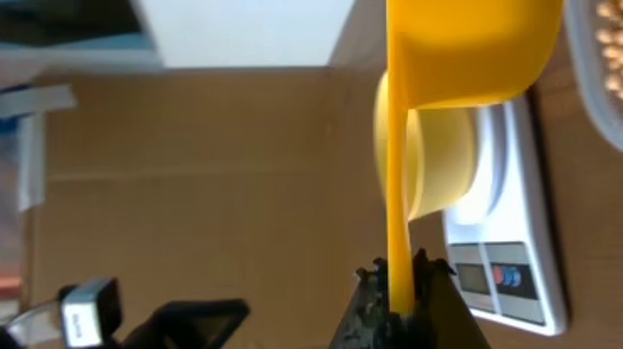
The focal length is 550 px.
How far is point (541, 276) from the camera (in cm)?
35.0
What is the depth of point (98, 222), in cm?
107.4
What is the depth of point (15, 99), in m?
1.087
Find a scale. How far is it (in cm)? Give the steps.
Location: (501, 254)
Opposite edges: (477, 119), (515, 325)
Span in the image = sqrt((515 - 477)^2 + (325 - 119)^2) = 209 px
Physical span: about 15.2 cm
Depth = focal length * physical span / span in the image = 550 * 15.2 / 209 = 40.0 cm
